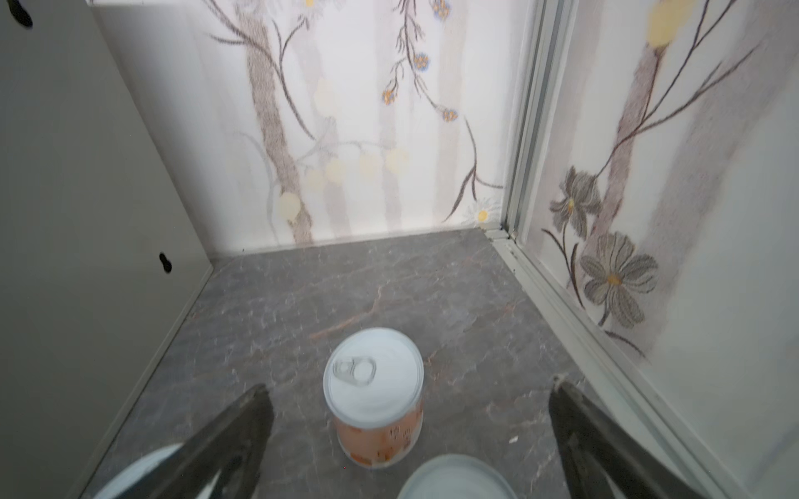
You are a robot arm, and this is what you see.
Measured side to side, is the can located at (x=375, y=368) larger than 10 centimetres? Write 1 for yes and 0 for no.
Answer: 0
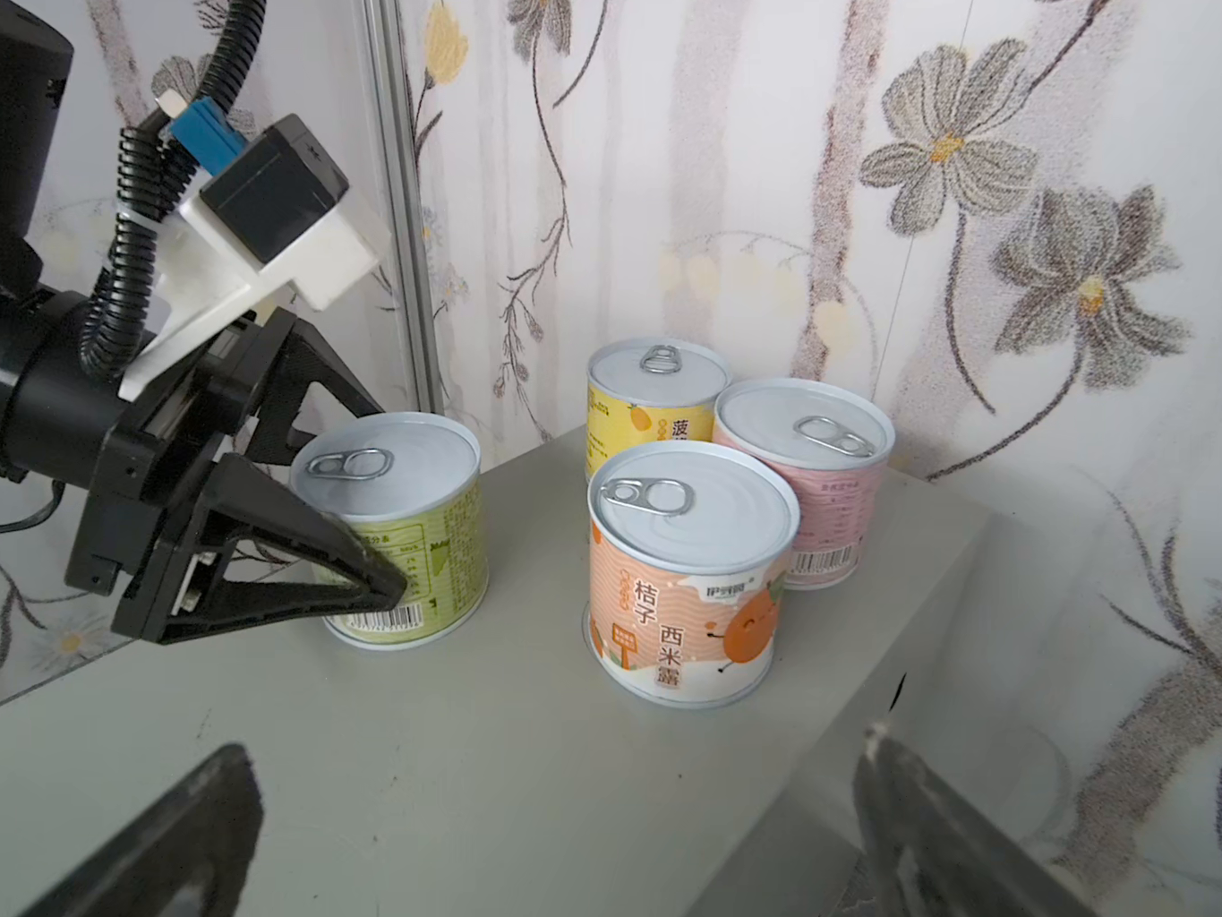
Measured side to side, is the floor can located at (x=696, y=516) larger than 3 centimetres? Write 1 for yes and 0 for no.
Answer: 1
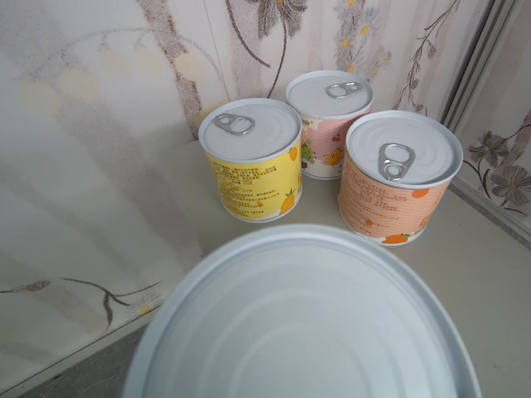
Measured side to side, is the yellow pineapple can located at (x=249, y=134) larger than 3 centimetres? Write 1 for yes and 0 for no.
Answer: 1
